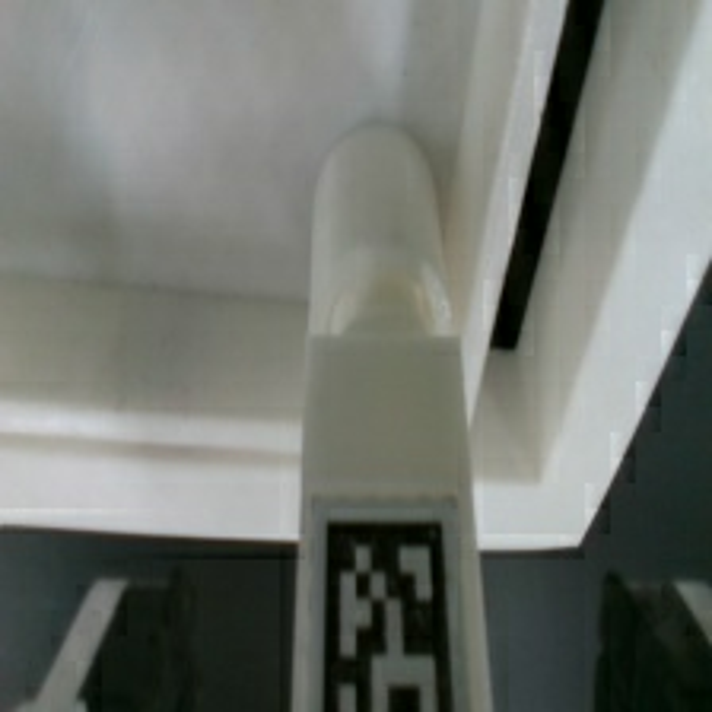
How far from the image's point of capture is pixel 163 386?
0.438 ft

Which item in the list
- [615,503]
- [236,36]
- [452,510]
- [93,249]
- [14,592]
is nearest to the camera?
[452,510]

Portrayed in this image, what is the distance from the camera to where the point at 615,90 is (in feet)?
0.36

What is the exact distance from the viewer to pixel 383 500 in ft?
0.30

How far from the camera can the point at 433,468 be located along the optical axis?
3.65 inches

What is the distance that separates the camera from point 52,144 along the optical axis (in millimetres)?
126

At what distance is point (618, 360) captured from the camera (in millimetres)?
122

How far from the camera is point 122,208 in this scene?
13.4 cm

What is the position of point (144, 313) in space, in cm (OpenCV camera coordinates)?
(-6.1, -0.6, 14.2)

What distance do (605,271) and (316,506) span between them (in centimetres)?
7.2

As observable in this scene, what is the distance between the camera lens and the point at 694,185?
0.10 m

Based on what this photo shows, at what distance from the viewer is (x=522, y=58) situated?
9.2 cm

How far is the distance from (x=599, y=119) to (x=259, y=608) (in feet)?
0.59

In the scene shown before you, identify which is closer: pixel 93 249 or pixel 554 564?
pixel 93 249

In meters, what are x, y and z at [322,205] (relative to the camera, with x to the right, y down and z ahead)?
(-0.010, -0.020, 0.125)

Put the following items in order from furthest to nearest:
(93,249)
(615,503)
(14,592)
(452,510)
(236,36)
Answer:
(14,592)
(615,503)
(93,249)
(236,36)
(452,510)

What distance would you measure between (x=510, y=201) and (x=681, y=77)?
1.26 inches

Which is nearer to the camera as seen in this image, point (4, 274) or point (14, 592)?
point (4, 274)

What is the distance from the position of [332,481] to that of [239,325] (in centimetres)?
6.3

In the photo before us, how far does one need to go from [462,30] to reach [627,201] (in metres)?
0.04

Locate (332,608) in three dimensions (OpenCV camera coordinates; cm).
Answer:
(-0.5, 2.5, 8.5)

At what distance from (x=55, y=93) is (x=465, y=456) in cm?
10.7

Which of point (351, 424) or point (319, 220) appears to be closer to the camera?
point (351, 424)
